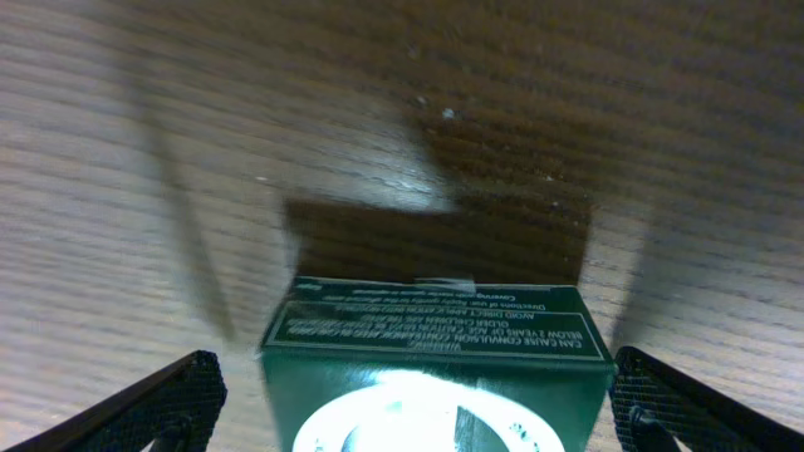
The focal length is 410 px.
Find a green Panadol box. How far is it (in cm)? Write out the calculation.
Position in the image: (442, 365)
Endpoints: (264, 364), (613, 364)
Apparent span = 613 − 264 = 349 px
Actual span ≈ 5.9 cm
Distance = focal length × actual span / apparent span = 410 × 5.9 / 349 = 6.9 cm
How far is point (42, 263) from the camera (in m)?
0.091
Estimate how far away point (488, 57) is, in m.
0.066
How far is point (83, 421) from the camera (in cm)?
6.2
